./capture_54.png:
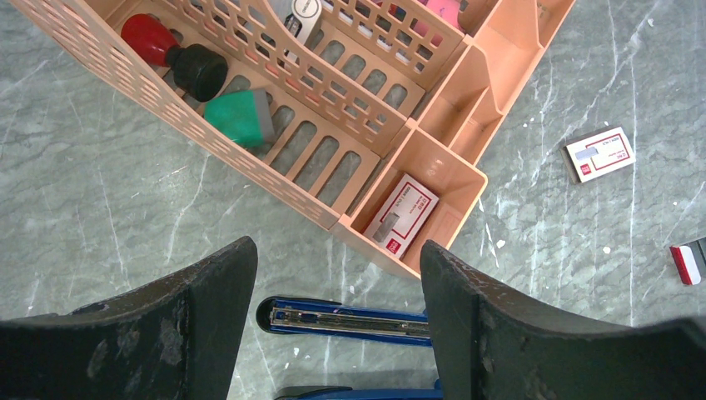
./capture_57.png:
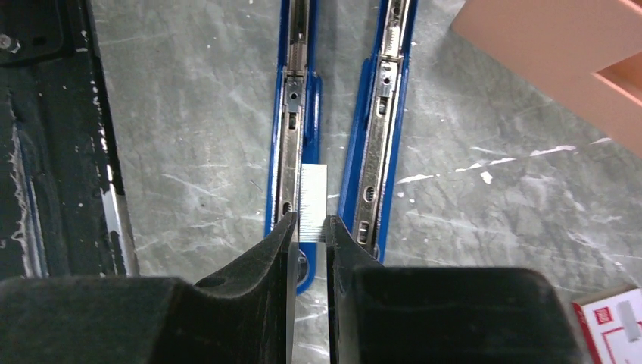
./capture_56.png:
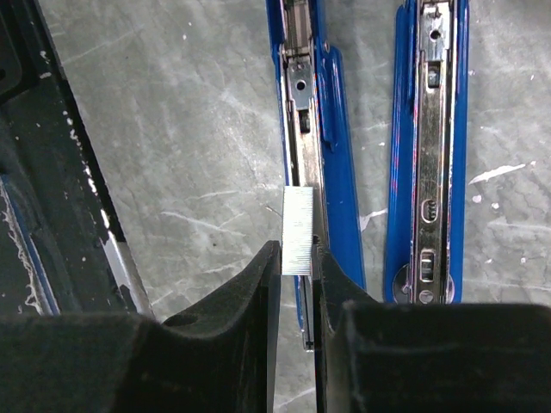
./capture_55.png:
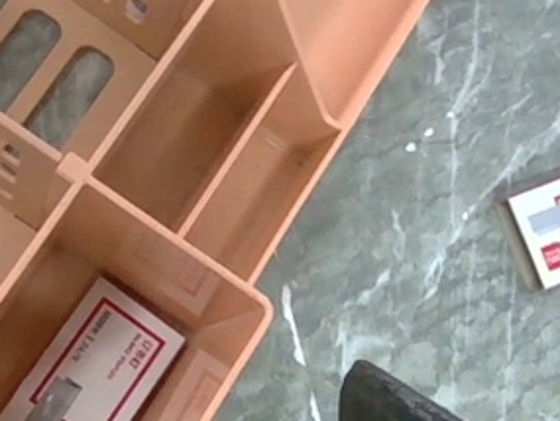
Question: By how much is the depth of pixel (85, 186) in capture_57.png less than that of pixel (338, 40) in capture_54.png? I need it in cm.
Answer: 9.6

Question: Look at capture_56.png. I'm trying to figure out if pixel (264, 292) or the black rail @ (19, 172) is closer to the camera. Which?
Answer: pixel (264, 292)

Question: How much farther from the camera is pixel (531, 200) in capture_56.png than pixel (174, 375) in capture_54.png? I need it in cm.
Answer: 8.0

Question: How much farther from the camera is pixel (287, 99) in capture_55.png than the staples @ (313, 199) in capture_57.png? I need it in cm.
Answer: 15.0

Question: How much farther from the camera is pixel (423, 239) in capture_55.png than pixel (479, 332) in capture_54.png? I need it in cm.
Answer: 27.0

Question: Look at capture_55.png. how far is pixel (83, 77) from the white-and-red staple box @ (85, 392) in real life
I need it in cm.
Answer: 11.8

